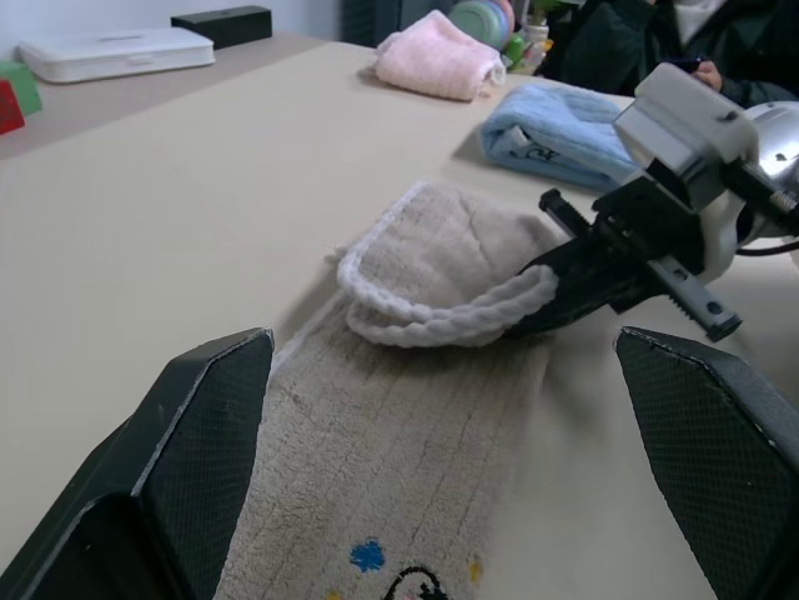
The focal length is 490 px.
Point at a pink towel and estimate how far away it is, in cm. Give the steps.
Location: (431, 59)
Edges: (388, 40), (504, 73)
Size in pixels = √((504 - 388)² + (73 - 40)²) = 121 px
True size ≈ 15.6 cm
Distance from the camera = focal length × true size / size in pixels = 490 × 15.6 / 121 = 63.2 cm
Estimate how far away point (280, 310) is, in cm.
25.4
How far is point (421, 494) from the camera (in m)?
0.179
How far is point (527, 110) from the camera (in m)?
0.427
